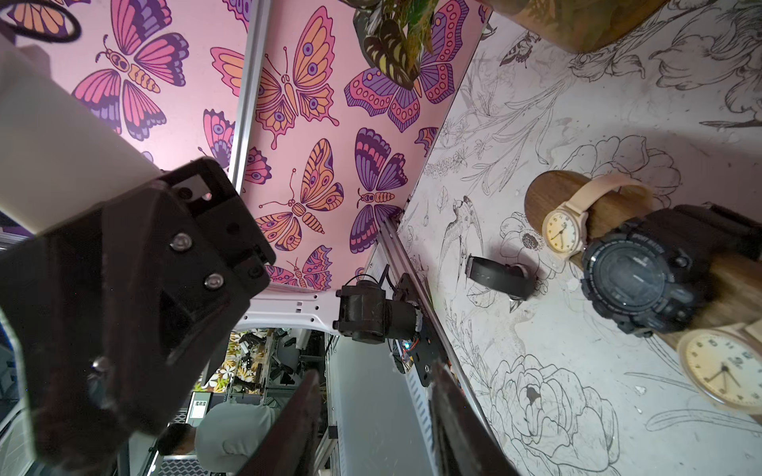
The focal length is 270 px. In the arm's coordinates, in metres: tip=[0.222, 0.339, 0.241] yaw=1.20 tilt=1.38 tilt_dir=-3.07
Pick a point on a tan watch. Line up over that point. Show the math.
Tan watch: at (564, 230)
Going straight down, the gripper lands at: (376, 386)
Gap right in the picture ≈ 0.013 m
Gap up in the picture ≈ 0.099 m
Picture right, in the arm's axes = (cos(yaw), sin(yaw)) = (cos(1.20), sin(1.20)) = (0.362, 0.932)
Picture up, in the arm's axes = (-sin(yaw), cos(yaw)) = (-0.932, 0.362)
Move = gap right * picture right + gap up * picture up = 0.013 * (0.362, 0.932) + 0.099 * (-0.932, 0.362) = (-0.088, 0.048) m
Goal = tip + move = (0.222, 0.339) + (-0.088, 0.048) = (0.134, 0.387) m
Length of the move = sqrt((-0.088)^2 + 0.048^2) = 0.100 m
Lined up to begin with (within 0.02 m)? 0.100 >= 0.02, so no
